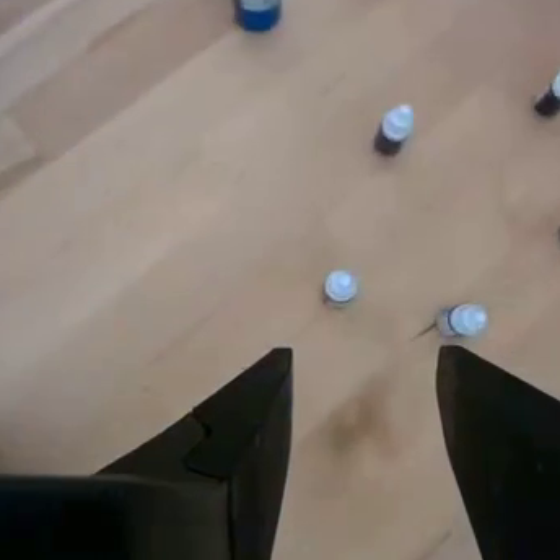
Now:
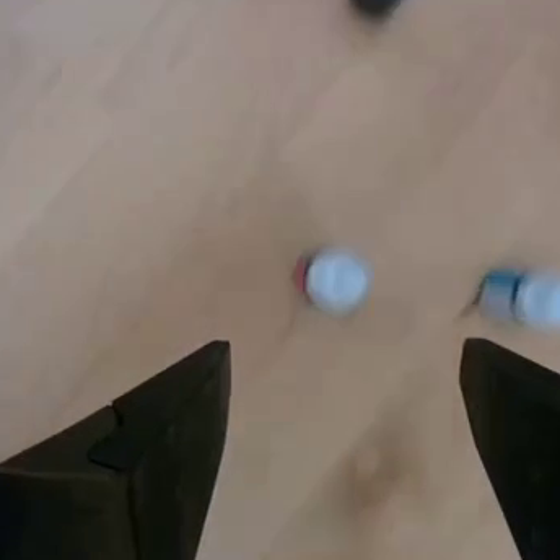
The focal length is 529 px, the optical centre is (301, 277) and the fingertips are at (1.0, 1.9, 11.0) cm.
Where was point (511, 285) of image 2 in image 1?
[449, 311]
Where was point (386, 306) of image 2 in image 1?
[374, 314]
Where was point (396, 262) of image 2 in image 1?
[383, 289]
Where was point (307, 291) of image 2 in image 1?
[324, 296]
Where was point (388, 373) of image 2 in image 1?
[371, 357]
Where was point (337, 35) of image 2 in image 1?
[363, 164]
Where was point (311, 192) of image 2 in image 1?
[335, 242]
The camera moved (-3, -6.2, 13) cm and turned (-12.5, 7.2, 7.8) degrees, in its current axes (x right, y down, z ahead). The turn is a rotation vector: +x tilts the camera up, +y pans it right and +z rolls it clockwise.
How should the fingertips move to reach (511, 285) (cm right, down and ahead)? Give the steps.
Match in image 1: (449, 311)
Lens distortion: small
With the camera's turn undone = (449, 311) rotated by (12.5, -7.2, -7.8) degrees = (376, 180)
Disparity in x = 376 − 511 = -135 px
Pixels from centre = 376 − 301 = 75 px
Depth = (focal length × move right − pixels from centre × move ahead) ÷ disparity = (529 × (-3) − 75 × 13) ÷ (-135) = (-1587 − 975) ÷ (-135) = -2562 ÷ (-135) = 19.0 cm
Right of the camera = (x − centre x) × depth ÷ focal length = (511 − 301) × 19.0 ÷ 529 = 7.5 cm
Down from the camera = (y − centre y) × depth ÷ focal length = (285 − 277) × 19.0 ÷ 529 = 0.3 cm
Offset = (right, down, depth) − fingertips = (7.5, 0.3, 19.0) − (1.0, 1.9, 11.0) = (6.5, -1.6, 8.0) cm
Between the fingers? no
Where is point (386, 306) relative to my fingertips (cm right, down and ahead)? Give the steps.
Match in image 1: (374, 314)
Lens distortion: small
With the camera's turn undone = (374, 314) rotated by (12.5, -7.2, -7.8) degrees = (304, 193)
Disparity in y = 193 − 306 = -113 px
Pixels from centre = 193 − 277 = -84 px
Depth = (focal length × move down − pixels from centre × move ahead) ÷ disparity = (529 × (-6.2) − (-84) × 13) ÷ (-113) = (-3279.8 − (-1092)) ÷ (-113) = -2187.8 ÷ (-113) = 19.4 cm
Right of the camera = (x − centre x) × depth ÷ focal length = (386 − 301) × 19.4 ÷ 529 = 3.1 cm
Down from the camera = (y − centre y) × depth ÷ focal length = (306 − 277) × 19.4 ÷ 529 = 1.1 cm
Offset = (right, down, depth) − fingertips = (3.1, 1.1, 19.4) − (1.0, 1.9, 11.0) = (2.1, -0.8, 8.4) cm
Between the fingers? no
